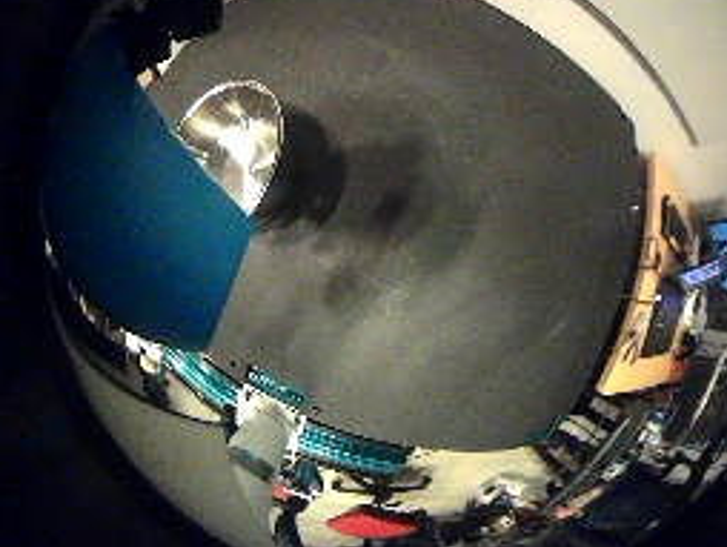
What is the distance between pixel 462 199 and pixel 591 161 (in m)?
0.315

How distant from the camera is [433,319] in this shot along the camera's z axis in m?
0.291

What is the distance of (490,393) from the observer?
0.988ft

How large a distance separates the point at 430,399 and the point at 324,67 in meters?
0.545

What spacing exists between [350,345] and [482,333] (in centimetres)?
18.2

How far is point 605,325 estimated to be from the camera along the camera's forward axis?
27.4 centimetres

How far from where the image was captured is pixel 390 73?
24.8cm

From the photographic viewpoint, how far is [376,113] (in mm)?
260

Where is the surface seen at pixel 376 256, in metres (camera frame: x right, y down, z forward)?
(0.016, -0.022, 0.286)

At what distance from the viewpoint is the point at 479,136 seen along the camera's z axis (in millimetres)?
250

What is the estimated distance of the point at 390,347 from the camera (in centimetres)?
30.1

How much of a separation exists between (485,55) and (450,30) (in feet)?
0.309

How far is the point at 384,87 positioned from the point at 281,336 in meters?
0.396

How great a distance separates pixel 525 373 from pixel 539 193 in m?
0.303

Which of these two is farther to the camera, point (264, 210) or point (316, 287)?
point (316, 287)

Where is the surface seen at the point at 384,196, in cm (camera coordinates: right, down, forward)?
(2.6, -10.1, 27.5)

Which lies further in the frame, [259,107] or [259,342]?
[259,342]

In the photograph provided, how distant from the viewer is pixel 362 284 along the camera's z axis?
29.3 centimetres

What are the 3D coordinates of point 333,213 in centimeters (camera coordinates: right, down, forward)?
(-4.1, -7.6, 28.4)

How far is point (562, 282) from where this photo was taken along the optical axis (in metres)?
0.267
